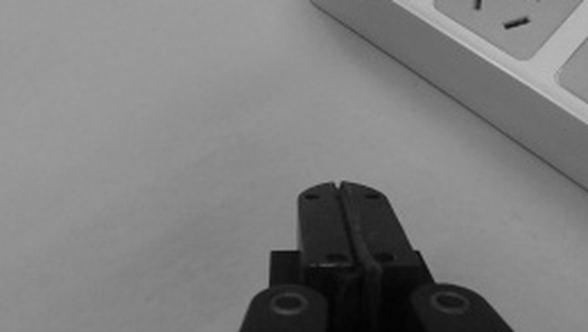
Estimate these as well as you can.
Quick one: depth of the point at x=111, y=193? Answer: roughly 0.170 m
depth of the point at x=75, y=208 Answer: roughly 0.169 m
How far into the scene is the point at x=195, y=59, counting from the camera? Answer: roughly 0.189 m
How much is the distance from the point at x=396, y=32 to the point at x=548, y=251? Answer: roughly 0.085 m
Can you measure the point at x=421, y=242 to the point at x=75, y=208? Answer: roughly 0.117 m
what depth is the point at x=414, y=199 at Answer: roughly 0.159 m
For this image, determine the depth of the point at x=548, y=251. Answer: roughly 0.148 m
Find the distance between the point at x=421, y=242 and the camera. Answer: roughly 0.153 m
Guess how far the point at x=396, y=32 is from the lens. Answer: roughly 0.166 m
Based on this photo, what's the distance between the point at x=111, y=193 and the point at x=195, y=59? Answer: roughly 0.059 m
